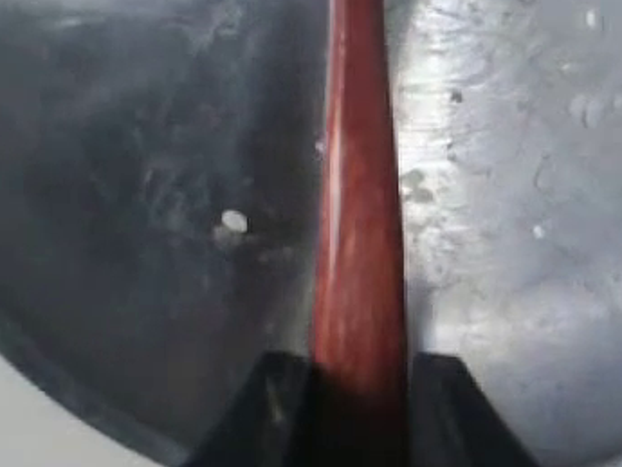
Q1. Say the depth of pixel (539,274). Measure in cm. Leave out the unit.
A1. 16.9

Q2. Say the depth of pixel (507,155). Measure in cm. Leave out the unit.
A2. 16.7

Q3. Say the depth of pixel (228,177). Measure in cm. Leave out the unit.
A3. 16.3

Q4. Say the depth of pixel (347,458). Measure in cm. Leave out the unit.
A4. 10.8

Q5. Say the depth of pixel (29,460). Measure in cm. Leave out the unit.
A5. 16.7

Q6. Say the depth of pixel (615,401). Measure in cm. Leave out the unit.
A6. 16.9

